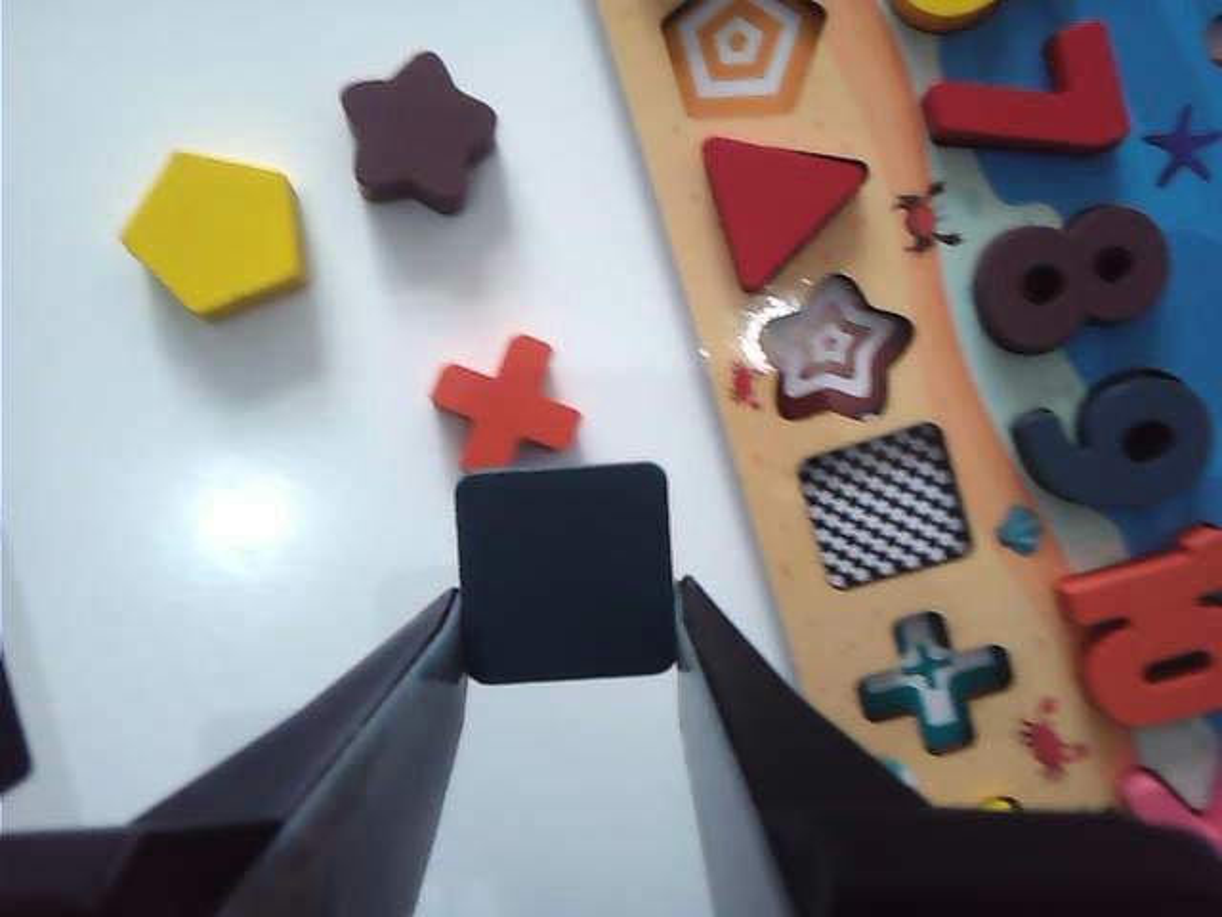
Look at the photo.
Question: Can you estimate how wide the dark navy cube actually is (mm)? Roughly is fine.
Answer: Approximately 28mm

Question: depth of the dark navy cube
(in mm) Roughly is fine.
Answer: Approximately 114mm

